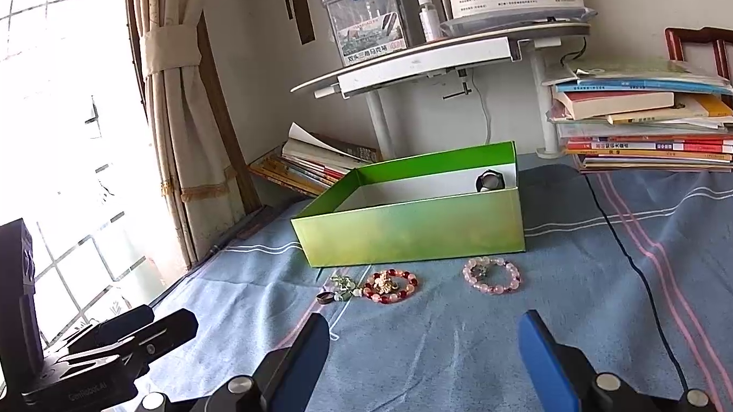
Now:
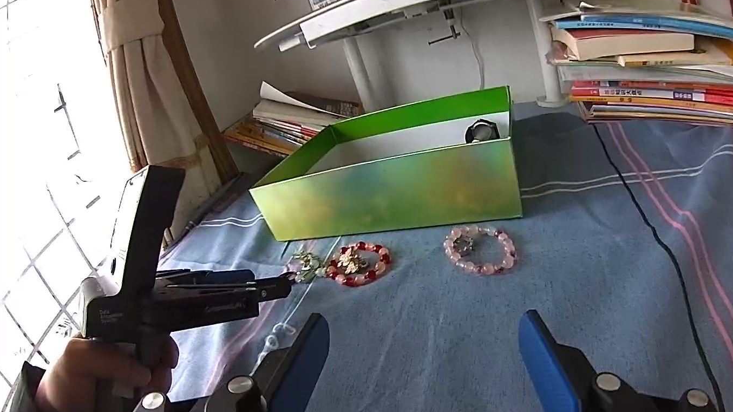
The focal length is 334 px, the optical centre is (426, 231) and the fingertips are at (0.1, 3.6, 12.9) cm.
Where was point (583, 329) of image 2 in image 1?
[572, 331]
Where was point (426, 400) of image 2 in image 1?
[456, 382]
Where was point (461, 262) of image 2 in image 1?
[477, 285]
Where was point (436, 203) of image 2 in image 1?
[453, 240]
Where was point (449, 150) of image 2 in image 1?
[463, 197]
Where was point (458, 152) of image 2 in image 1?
[471, 199]
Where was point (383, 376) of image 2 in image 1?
[419, 368]
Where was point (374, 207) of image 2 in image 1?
[400, 242]
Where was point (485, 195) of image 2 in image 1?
[494, 234]
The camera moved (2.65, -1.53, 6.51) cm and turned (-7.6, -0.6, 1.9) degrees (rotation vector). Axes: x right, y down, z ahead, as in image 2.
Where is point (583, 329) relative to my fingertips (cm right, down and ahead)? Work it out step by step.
Same point in image 1: (572, 331)
Lens distortion: large, but it has little effect on this depth
With the camera's turn undone = (572, 331) rotated by (7.6, 0.6, -1.9) degrees = (574, 280)
Parallax in y = 280 - 329 = -49 px
Pixels from centre = 280 - 231 = 49 px
Depth = (focal length · move down - pixels from centre · move ahead) / parallax = (334 · (-1.53) - 49 · 6.51) / (-49) = (-511.02 - 318.99) / (-49) = -830.01 / (-49) = 16.9 cm
Right of the camera ≈ 8.9 cm
Down from the camera ≈ 5.6 cm
From the fingertips = (right, down, depth) - fingertips = (8.9, 5.6, 16.9) - (0.1, 3.6, 12.9) = (8.8, 2.0, 4.0) cm
Between the fingers? no
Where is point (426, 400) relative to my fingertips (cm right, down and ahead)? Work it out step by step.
Same point in image 1: (456, 382)
Lens distortion: large, but it has little effect on this depth
With the camera's turn undone = (456, 382) rotated by (7.6, 0.6, -1.9) degrees = (462, 330)
Parallax in y = 330 - 400 = -70 px
Pixels from centre = 330 - 231 = 99 px
Depth = (focal length · move down - pixels from centre · move ahead) / parallax = (334 · (-1.53) - 99 · 6.51) / (-70) = (-511.02 - 644.49) / (-70) = -1155.51 / (-70) = 16.5 cm
Right of the camera ≈ 0.0 cm
Down from the camera ≈ 9.1 cm
From the fingertips = (right, down, depth) - fingertips = (0.0, 9.1, 16.5) - (0.1, 3.6, 12.9) = (-0.1, 5.5, 3.6) cm
Between the fingers? no
